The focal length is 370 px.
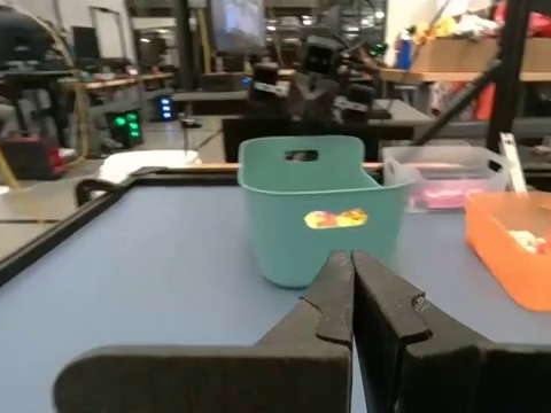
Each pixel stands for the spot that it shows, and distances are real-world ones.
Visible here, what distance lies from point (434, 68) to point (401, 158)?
2108 millimetres

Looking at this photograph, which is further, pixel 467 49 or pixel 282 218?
pixel 467 49

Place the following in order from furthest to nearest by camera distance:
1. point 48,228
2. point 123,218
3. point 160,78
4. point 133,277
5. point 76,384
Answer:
point 160,78, point 123,218, point 48,228, point 133,277, point 76,384

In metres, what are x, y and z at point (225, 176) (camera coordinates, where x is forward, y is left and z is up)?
(0.786, 0.101, 0.063)

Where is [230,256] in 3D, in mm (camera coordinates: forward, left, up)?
(489, 57, -64)

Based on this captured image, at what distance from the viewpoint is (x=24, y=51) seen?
3.911m

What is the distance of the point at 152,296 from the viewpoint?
1.351ft

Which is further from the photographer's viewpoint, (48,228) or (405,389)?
(48,228)

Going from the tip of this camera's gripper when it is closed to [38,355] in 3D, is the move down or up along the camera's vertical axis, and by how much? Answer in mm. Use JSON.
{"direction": "down", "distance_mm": 108}

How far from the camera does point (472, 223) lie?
453 millimetres

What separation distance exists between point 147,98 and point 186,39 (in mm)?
4577

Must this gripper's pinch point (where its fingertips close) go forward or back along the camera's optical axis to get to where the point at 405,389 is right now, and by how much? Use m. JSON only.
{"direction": "back", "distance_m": 0.051}

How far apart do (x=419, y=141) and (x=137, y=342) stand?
2.010 ft

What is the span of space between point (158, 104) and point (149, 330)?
5485 mm

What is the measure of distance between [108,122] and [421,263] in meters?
5.193

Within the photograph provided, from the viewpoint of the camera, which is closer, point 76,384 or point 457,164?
point 76,384

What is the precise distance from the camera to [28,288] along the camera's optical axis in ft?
1.452

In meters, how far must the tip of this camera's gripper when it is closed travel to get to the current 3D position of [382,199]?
0.263

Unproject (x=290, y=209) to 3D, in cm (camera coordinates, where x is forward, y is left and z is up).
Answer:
(35.4, -1.6, -0.3)

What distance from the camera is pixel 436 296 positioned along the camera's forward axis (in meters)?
0.379

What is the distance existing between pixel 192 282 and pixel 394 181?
0.368m

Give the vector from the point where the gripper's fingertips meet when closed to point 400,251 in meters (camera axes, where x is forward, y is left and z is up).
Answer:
(0.365, -0.142, -0.039)

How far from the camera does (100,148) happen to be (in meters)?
4.815

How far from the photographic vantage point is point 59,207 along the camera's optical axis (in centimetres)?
322.3

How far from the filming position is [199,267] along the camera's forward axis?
46.4 centimetres

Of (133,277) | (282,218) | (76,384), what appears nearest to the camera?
(76,384)

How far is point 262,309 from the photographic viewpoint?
37.8cm
